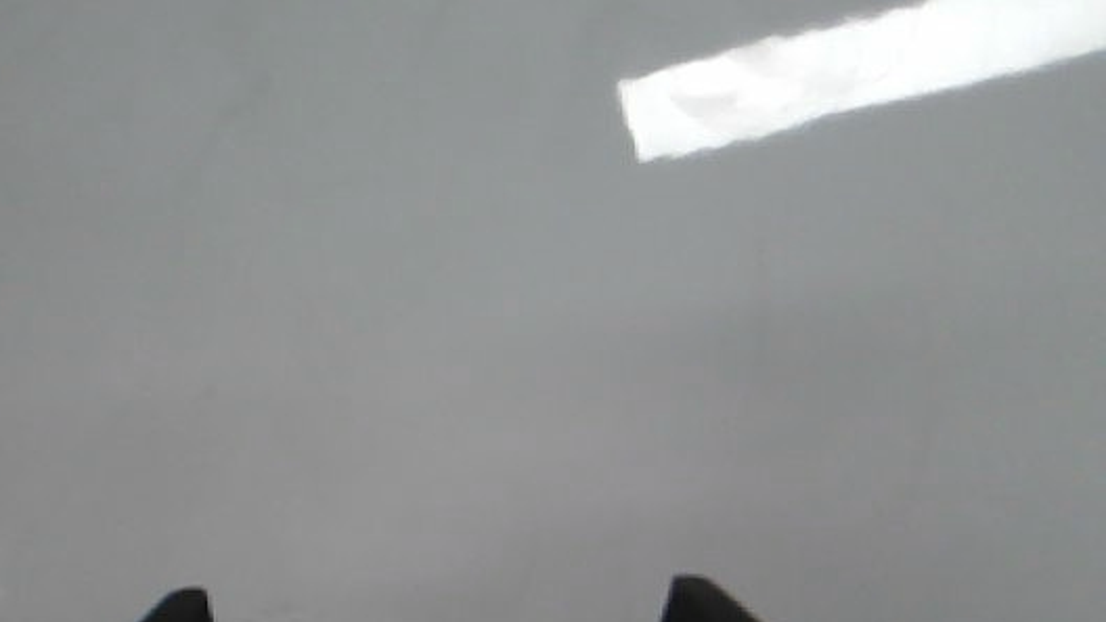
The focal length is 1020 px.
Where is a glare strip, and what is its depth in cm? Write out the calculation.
Location: (1025, 21)
Edges: (861, 19), (883, 104)
Apparent size = sqrt((883 - 861)^2 + (104 - 19)^2) = 88 px
Physical size ≈ 2.0 cm
Distance = focal length * physical size / apparent size = 1020 * 2.0 / 88 = 23.2 cm
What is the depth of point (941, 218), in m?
0.221
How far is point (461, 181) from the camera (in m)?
0.270
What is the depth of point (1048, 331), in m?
0.211
